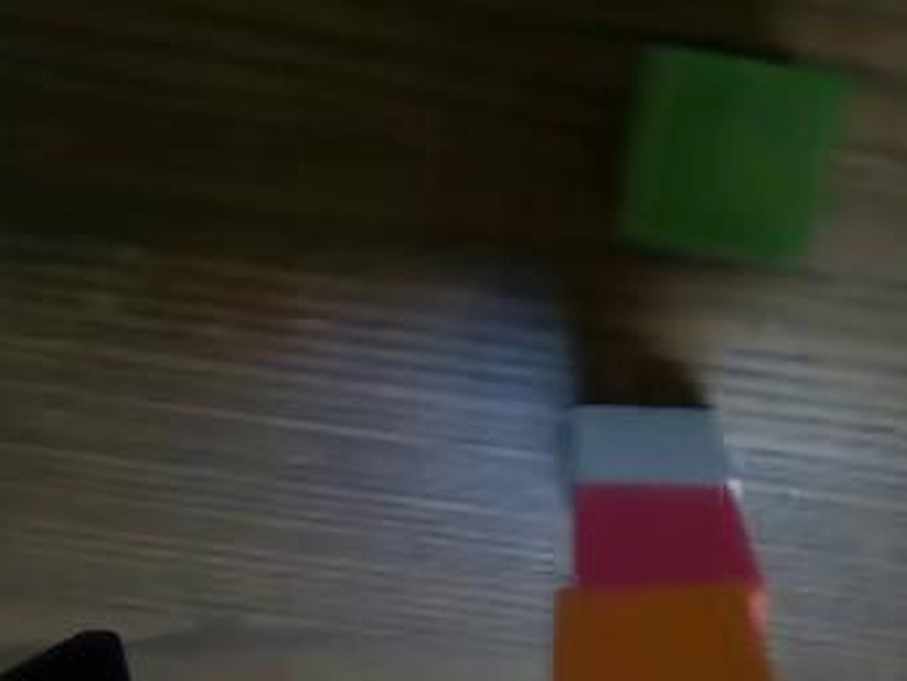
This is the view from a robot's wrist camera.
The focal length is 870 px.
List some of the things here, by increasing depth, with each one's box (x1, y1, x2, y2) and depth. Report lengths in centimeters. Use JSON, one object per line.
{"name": "green block", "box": [622, 48, 856, 263], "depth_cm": 11.7}
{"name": "red block", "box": [575, 484, 761, 591], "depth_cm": 12.3}
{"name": "gray block", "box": [569, 404, 731, 484], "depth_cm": 14.9}

